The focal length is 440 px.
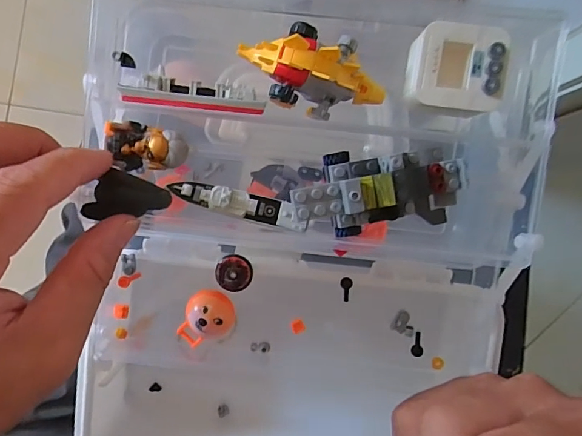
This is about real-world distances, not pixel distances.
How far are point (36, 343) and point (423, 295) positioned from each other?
0.242 m

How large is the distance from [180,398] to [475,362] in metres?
0.228

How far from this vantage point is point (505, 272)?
0.834ft

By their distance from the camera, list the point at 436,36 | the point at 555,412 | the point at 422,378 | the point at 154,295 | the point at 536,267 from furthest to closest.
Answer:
the point at 536,267 → the point at 154,295 → the point at 422,378 → the point at 436,36 → the point at 555,412

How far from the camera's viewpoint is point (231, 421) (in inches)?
14.12

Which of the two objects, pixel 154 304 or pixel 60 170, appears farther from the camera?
pixel 154 304

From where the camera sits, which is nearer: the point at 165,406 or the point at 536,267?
the point at 165,406

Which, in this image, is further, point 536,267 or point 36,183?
point 536,267

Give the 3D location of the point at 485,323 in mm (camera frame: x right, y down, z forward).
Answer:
(123, 67, 288)

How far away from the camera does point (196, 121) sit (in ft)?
1.065

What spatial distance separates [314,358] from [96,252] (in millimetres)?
224

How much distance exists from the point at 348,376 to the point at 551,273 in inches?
36.33

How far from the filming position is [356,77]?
219 millimetres

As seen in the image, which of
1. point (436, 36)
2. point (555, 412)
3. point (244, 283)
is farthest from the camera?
point (244, 283)

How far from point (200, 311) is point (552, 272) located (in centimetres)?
104.9

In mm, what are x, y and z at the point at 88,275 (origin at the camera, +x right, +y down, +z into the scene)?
(-88, 25, 187)

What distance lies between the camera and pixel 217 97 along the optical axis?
0.732ft

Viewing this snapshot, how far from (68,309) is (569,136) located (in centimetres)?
99.3

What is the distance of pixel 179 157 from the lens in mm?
224

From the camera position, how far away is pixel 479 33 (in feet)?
0.701

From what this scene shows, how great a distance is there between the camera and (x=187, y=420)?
1.167 ft

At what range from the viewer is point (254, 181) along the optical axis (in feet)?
0.879

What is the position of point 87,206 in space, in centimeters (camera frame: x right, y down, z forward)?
(-10.2, -0.6, 21.7)
